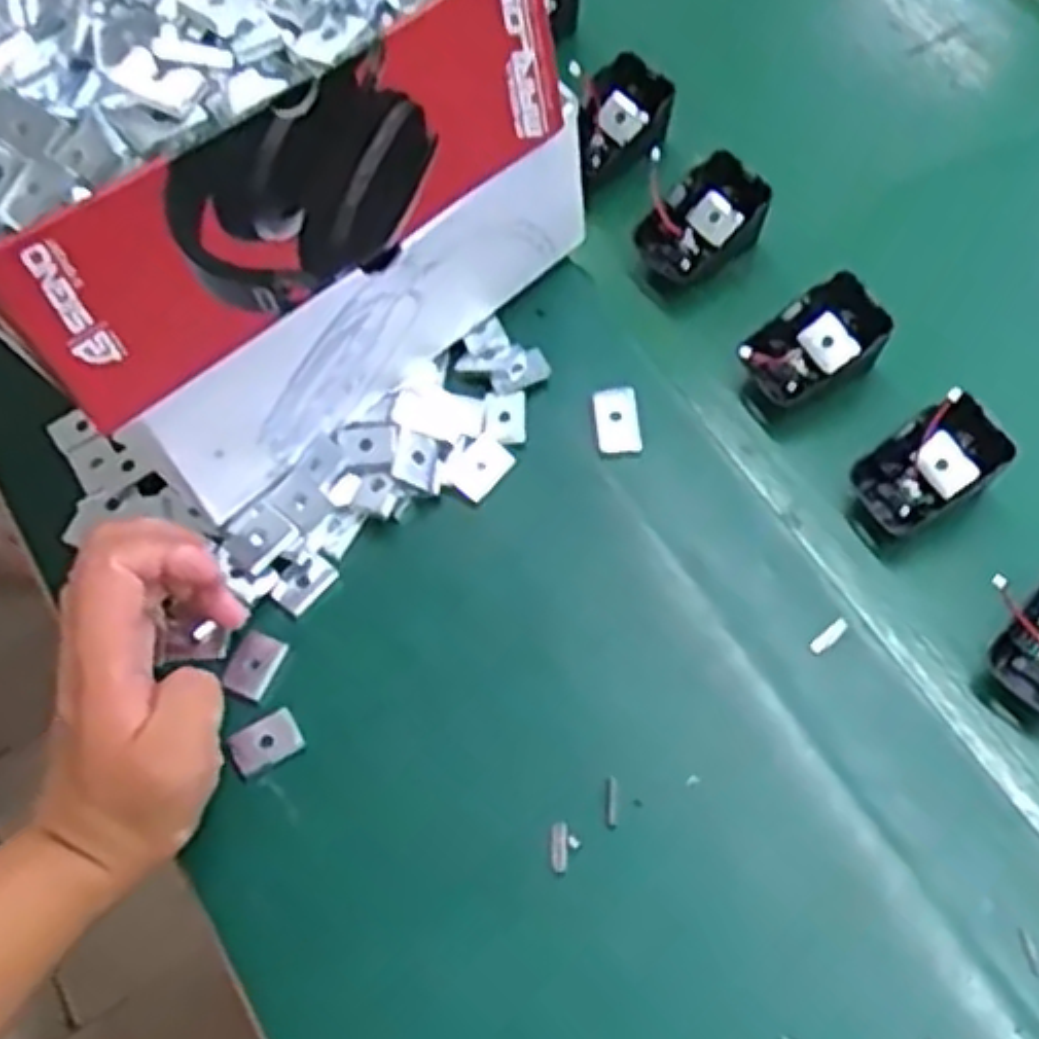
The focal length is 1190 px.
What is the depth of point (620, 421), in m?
0.569
